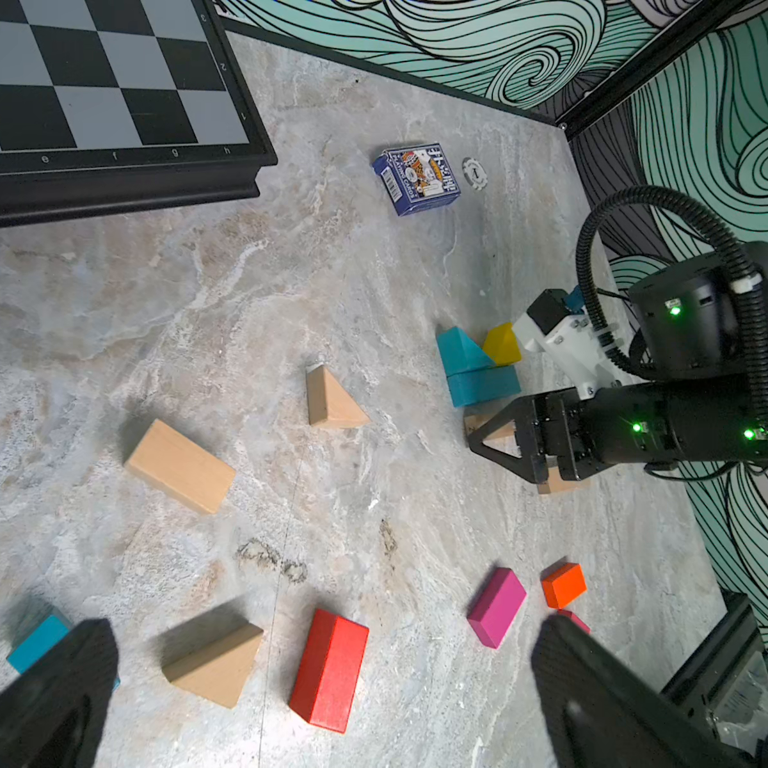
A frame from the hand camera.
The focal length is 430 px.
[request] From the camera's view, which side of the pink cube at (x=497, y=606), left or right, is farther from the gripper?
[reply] right
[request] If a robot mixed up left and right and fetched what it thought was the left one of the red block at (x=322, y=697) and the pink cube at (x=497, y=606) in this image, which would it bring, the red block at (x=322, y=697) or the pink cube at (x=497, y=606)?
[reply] the pink cube
